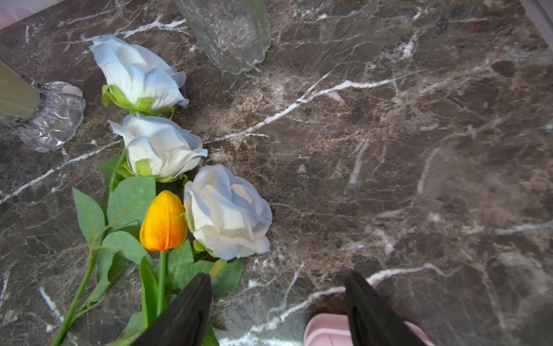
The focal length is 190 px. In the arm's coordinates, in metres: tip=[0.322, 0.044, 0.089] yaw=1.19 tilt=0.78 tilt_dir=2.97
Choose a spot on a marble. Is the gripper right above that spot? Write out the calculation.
Marble: pixel (384, 127)
Going straight down, the gripper lands at: (293, 263)
Error right in the image ≈ 0.087 m
Error up in the image ≈ 0.111 m
Image right, in the arm's axes = (cos(yaw), sin(yaw)) = (cos(1.19), sin(1.19)) = (0.372, 0.928)
Image up, in the arm's axes = (-sin(yaw), cos(yaw)) = (-0.928, 0.372)
Move = error right * image right + error up * image up = 0.087 * (0.372, 0.928) + 0.111 * (-0.928, 0.372) = (-0.071, 0.122) m
Target = tip + move = (0.322, 0.044) + (-0.071, 0.122) = (0.251, 0.166) m
Distance to move = sqrt((-0.071)^2 + 0.122^2) = 0.141 m
Lined up (within 0.02 m)? 0.141 >= 0.02, so no
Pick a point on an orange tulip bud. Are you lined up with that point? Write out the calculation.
Orange tulip bud: pixel (164, 228)
Going straight down, the gripper lands at: (293, 263)
Error right in the image ≈ -0.096 m
Error up in the image ≈ 0.024 m
Image right, in the arm's axes = (cos(yaw), sin(yaw)) = (cos(1.19), sin(1.19)) = (0.372, 0.928)
Image up, in the arm's axes = (-sin(yaw), cos(yaw)) = (-0.928, 0.372)
Move = error right * image right + error up * image up = -0.096 * (0.372, 0.928) + 0.024 * (-0.928, 0.372) = (-0.058, -0.080) m
Target = tip + move = (0.322, 0.044) + (-0.058, -0.080) = (0.264, -0.036) m
Distance to move = sqrt((-0.058)^2 + (-0.080)^2) = 0.099 m
Lined up (within 0.02 m)? 0.099 >= 0.02, so no
